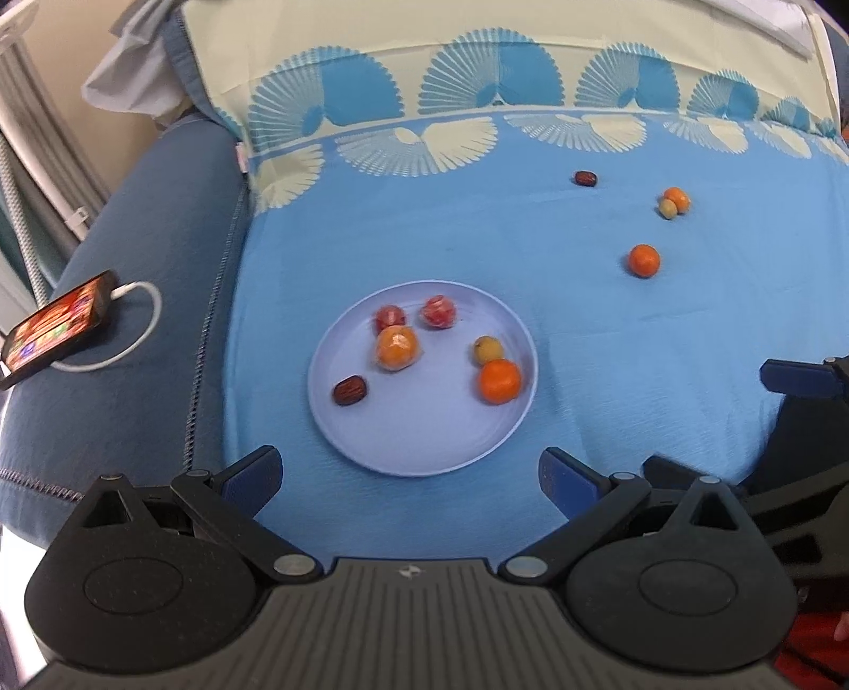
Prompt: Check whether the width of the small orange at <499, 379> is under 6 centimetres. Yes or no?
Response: yes

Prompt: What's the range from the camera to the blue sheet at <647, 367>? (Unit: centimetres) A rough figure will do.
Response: 33

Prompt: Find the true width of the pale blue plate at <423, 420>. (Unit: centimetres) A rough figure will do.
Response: 20

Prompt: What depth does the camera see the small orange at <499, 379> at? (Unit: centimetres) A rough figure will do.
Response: 32

